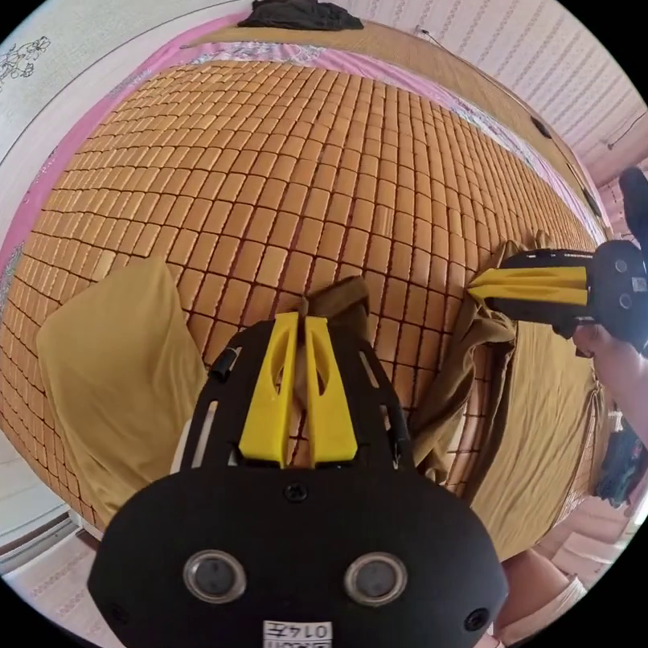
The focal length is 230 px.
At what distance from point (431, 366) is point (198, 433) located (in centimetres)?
23.2

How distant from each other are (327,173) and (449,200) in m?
0.18

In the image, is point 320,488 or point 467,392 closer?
point 320,488

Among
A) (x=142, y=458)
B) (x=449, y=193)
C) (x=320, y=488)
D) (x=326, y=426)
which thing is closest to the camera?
(x=320, y=488)

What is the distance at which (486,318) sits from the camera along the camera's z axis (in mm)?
234

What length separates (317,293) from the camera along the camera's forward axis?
221 mm

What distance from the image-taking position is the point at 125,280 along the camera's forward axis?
17.5 centimetres

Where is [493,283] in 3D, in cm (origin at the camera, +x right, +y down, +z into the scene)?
(21.4, -4.8, 23.9)

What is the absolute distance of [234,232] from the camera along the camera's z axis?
21.9cm

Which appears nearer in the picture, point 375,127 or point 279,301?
point 279,301

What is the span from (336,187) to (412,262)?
0.13m

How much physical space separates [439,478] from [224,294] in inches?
12.38

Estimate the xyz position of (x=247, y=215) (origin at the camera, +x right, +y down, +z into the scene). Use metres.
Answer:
(-0.084, -0.120, 0.224)

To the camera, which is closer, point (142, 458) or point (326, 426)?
point (326, 426)

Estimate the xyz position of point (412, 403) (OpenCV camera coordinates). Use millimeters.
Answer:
(94, 84, 222)

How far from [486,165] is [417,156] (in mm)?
197

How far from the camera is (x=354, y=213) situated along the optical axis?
244mm

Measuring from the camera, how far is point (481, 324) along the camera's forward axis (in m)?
0.23

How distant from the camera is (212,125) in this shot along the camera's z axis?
0.24 m

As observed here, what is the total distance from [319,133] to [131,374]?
39.0 centimetres

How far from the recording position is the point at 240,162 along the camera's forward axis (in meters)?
0.23

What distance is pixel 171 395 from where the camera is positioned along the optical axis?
0.18 m

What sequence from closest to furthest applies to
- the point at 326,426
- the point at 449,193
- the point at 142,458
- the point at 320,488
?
the point at 320,488 → the point at 326,426 → the point at 142,458 → the point at 449,193
